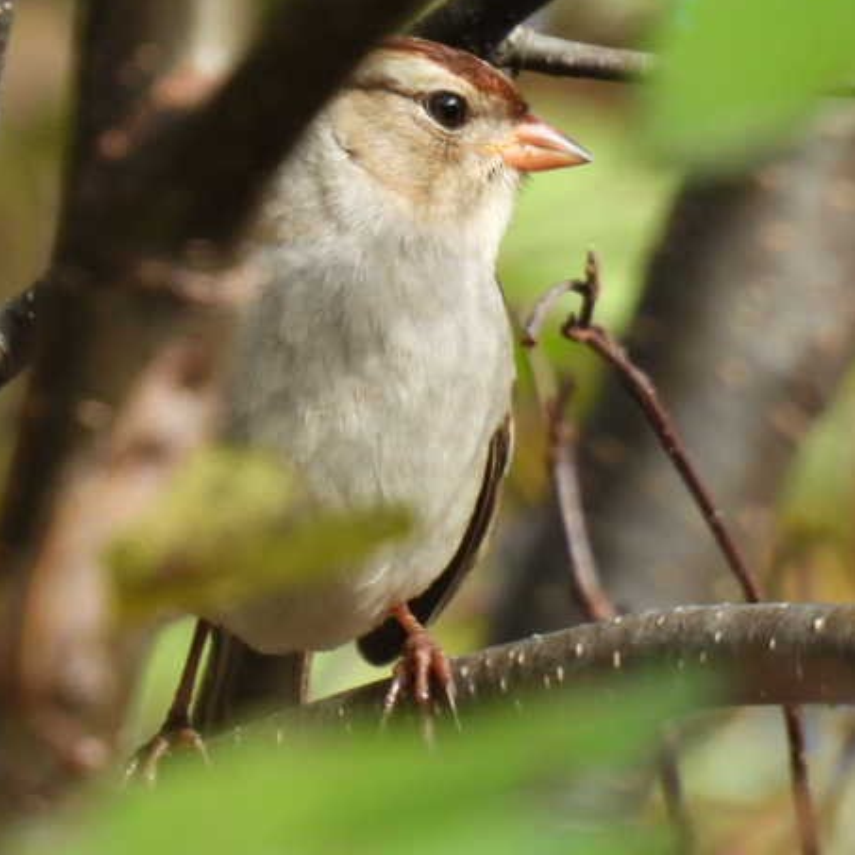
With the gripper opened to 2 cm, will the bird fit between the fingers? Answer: No
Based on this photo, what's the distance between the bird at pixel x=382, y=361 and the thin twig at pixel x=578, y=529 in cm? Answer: ~4.7 cm
